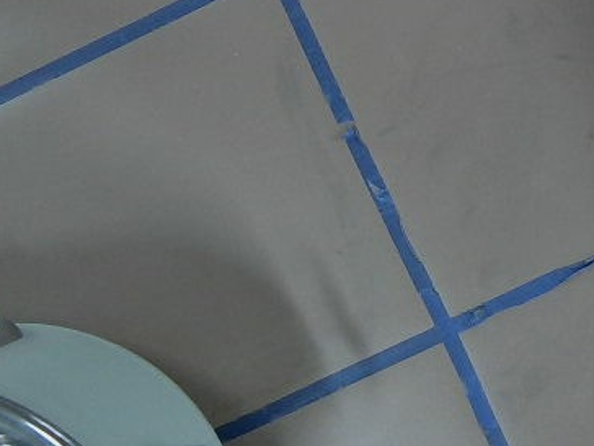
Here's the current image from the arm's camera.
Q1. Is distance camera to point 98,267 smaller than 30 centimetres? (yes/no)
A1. No.

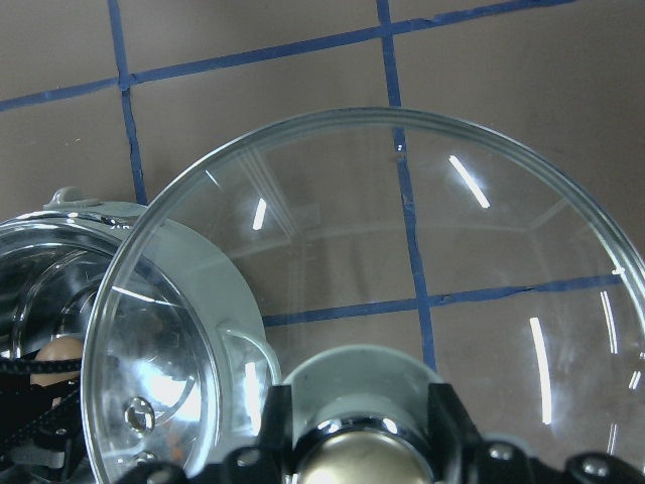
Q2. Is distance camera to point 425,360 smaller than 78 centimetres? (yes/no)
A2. Yes.

